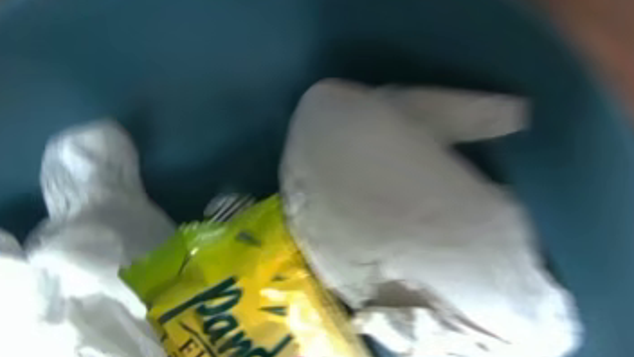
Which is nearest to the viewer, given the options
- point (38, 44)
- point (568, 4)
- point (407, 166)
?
point (38, 44)

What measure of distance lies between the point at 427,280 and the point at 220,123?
0.072 m

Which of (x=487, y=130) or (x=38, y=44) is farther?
(x=487, y=130)

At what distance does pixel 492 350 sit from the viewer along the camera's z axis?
6.52 inches

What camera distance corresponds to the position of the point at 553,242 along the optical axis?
174 mm

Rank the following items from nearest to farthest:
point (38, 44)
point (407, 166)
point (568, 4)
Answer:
point (38, 44) < point (407, 166) < point (568, 4)

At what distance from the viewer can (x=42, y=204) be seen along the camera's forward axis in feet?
0.488

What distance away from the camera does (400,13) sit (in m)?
0.154

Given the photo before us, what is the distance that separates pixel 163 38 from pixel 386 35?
5.8 cm

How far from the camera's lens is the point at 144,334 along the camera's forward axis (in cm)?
13.8

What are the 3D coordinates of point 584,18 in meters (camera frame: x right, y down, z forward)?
(0.094, -0.055, 0.208)

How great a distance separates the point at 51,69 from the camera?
13.4cm

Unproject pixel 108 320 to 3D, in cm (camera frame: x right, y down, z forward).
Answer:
(-4.9, 3.4, 13.7)

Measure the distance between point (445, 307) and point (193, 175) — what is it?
0.079 meters

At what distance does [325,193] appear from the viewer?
0.148m

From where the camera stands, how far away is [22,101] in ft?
0.440

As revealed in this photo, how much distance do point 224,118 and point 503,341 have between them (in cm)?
10.2

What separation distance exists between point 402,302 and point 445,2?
7.7 centimetres

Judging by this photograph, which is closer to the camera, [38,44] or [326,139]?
[38,44]

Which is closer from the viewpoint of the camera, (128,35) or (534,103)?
(128,35)

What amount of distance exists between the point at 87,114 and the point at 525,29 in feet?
0.368

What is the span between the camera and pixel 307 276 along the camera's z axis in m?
0.158

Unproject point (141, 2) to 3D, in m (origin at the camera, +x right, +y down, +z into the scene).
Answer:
(-0.039, -0.039, 0.134)
